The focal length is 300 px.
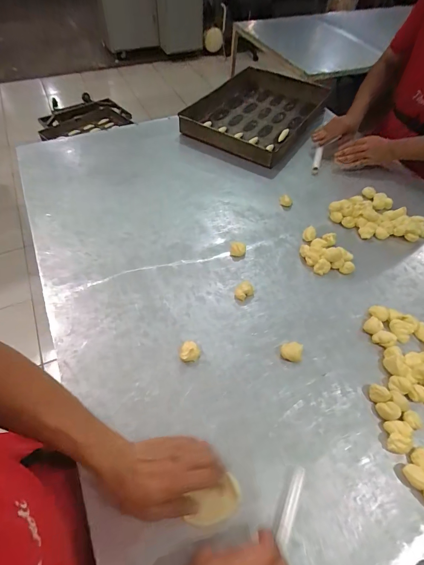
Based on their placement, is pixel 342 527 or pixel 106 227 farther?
pixel 106 227

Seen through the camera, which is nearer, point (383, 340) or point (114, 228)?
point (383, 340)

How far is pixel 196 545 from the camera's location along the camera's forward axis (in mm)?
421

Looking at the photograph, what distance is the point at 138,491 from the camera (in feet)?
1.286

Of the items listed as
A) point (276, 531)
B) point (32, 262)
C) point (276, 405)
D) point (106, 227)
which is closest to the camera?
point (276, 531)

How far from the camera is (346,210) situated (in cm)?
78.0

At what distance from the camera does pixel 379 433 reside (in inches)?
19.89

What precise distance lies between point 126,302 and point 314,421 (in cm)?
42.4

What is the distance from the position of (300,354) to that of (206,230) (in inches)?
14.85

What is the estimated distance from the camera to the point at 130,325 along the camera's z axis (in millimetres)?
612

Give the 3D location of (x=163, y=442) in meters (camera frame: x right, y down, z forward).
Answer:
(-0.071, 0.236, 0.445)

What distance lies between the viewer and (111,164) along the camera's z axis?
0.929 metres

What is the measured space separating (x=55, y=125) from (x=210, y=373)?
7.295ft

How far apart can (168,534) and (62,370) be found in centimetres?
31.0

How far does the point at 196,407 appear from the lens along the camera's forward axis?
526 mm

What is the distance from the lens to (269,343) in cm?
60.1

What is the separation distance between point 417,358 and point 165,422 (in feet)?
1.569

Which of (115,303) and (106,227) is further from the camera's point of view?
(106,227)

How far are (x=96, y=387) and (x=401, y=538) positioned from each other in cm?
51.5

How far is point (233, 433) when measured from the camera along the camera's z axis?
50.4cm

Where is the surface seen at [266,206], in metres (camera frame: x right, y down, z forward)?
(0.148, -0.206, 0.825)

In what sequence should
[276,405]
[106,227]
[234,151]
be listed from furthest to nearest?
[234,151] → [106,227] → [276,405]

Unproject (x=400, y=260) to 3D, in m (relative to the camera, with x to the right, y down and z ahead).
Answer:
(0.458, -0.054, 0.735)
